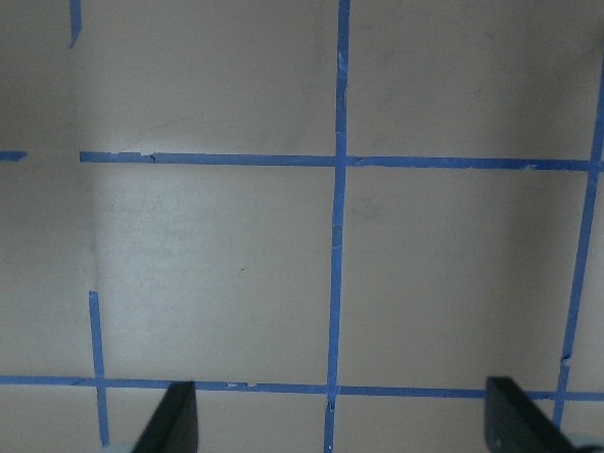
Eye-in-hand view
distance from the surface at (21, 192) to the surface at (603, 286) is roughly 58 cm
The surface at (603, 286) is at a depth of 47 cm.
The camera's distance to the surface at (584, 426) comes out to 50 cm.
